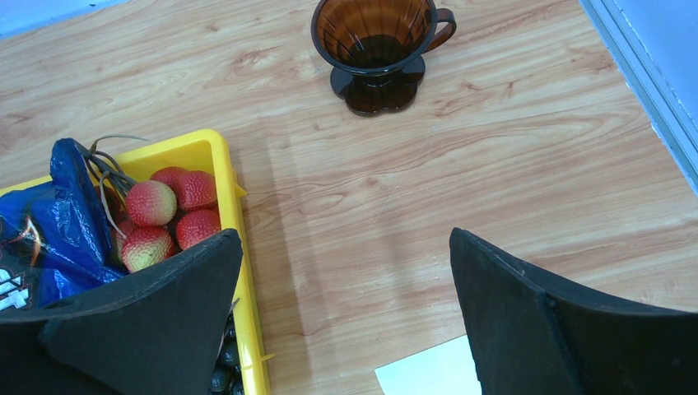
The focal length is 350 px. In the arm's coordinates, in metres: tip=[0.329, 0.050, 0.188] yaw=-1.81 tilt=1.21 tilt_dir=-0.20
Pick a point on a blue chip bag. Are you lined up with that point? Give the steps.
Blue chip bag: pixel (54, 225)
Where the gripper would land if lowered vertically: (367, 280)
Offset right in the image ≈ -0.228 m
Offset up in the image ≈ 0.034 m
Image right, in the arm's axes = (cos(yaw), sin(yaw)) = (cos(-1.81), sin(-1.81)) = (-0.237, -0.972)
Image up, in the arm's axes = (-sin(yaw), cos(yaw)) = (0.972, -0.237)
Move = offset right × image right + offset up × image up = -0.228 × (-0.237, -0.972) + 0.034 × (0.972, -0.237) = (0.087, 0.214) m
Goal = tip + move = (0.329, 0.050) + (0.087, 0.214) = (0.416, 0.264) m
Length of the move = √(0.087² + 0.214²) = 0.231 m
Lined up (within 0.02 m)? 0.231 ≥ 0.02, so no
